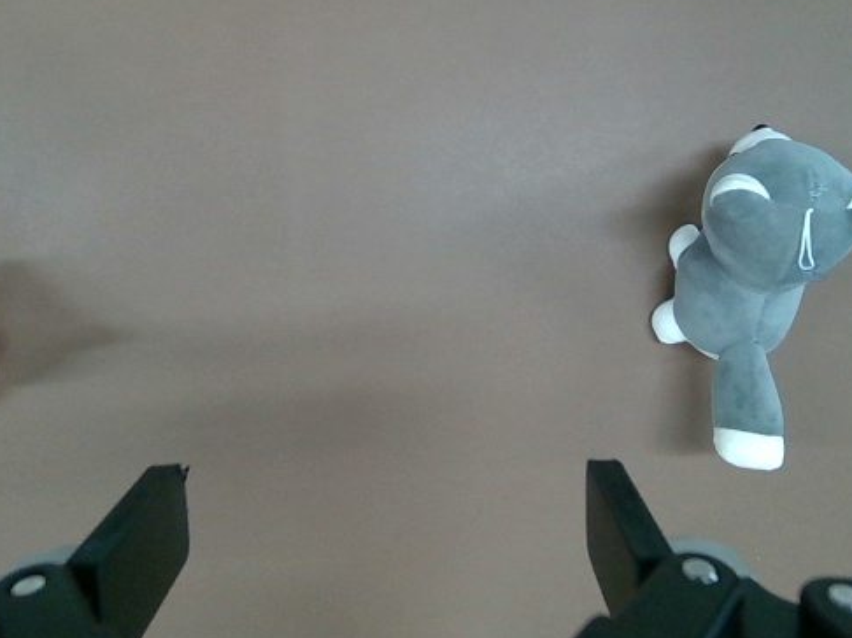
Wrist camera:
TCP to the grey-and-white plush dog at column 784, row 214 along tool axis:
0.329 m.
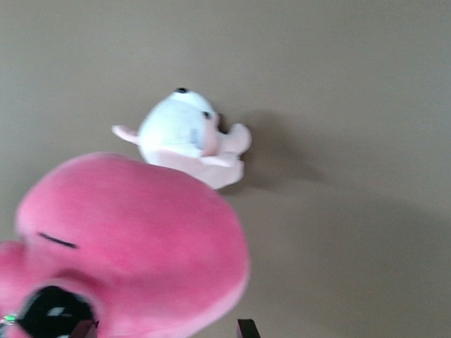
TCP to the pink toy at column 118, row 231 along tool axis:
0.025 m.
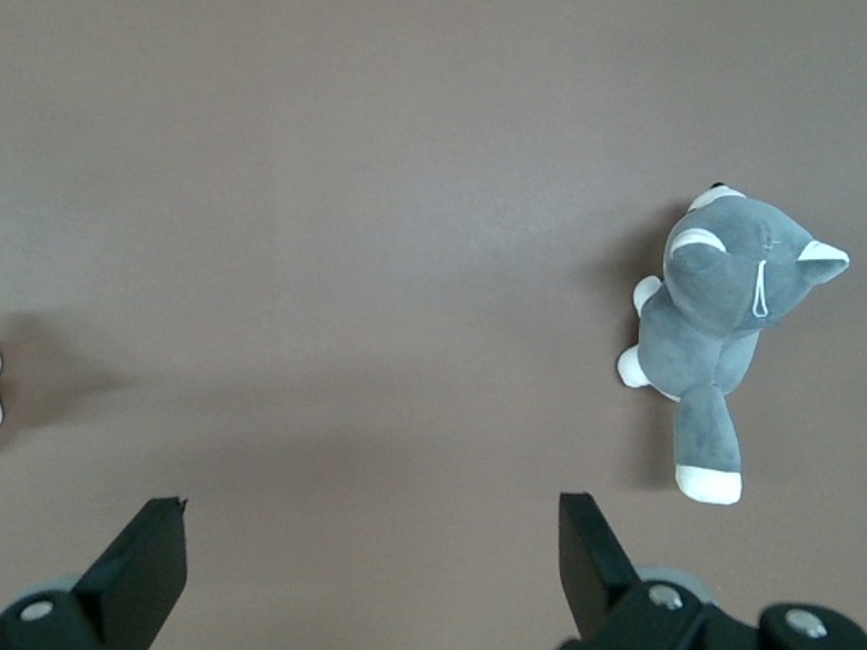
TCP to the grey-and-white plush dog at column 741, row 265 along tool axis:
0.333 m.
